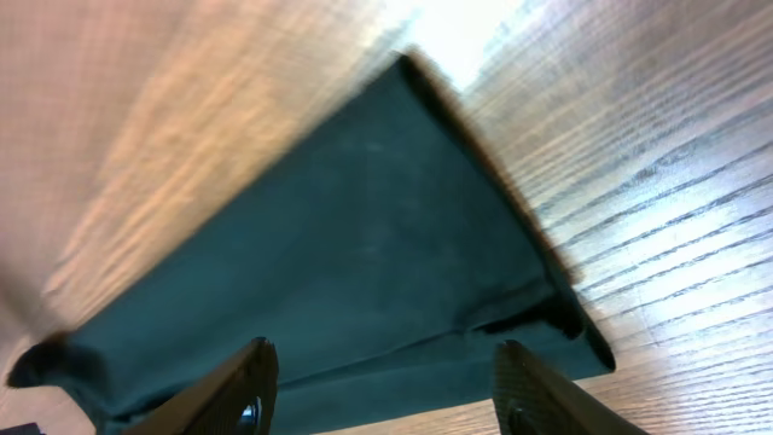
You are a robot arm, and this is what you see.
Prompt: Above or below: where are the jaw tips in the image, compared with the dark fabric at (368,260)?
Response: Below.

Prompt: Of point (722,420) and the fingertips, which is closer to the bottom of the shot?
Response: Point (722,420).

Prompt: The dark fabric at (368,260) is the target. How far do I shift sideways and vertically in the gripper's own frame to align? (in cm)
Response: Left: 0.8 centimetres and down: 3.1 centimetres.

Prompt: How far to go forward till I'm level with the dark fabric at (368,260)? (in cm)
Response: 9.8 centimetres.

